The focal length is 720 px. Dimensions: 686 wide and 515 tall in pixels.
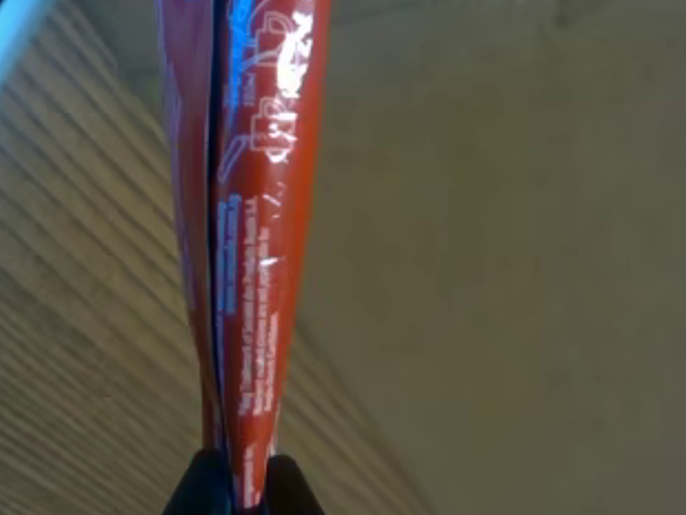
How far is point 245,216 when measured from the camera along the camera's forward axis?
2.94 inches

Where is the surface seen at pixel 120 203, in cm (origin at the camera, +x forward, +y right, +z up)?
(19.9, -6.3, 1.5)

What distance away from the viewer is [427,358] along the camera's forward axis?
0.311 m

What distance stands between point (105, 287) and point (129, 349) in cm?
2.0

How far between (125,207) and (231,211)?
137mm

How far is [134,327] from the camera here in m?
0.201

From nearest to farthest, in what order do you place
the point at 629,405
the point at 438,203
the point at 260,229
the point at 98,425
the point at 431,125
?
the point at 260,229
the point at 98,425
the point at 431,125
the point at 438,203
the point at 629,405

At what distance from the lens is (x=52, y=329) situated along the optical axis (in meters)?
0.174

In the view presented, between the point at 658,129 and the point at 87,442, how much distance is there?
0.168 meters

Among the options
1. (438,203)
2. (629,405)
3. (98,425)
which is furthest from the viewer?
(629,405)

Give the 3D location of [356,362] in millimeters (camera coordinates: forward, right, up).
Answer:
(322, 5, -46)

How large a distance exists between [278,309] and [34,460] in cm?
12.0

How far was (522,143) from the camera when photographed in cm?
20.7

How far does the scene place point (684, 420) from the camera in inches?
11.79

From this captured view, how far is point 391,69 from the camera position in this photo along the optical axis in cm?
19.7

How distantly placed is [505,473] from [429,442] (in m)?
0.040

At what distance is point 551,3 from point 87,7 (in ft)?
0.396

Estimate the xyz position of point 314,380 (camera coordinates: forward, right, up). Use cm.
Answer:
(29.9, -1.3, -5.0)

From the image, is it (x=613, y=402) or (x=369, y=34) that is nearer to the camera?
(x=369, y=34)

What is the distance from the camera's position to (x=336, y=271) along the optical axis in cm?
27.7

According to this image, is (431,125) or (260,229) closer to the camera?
(260,229)

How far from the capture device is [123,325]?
198mm

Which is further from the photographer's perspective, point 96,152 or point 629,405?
point 629,405
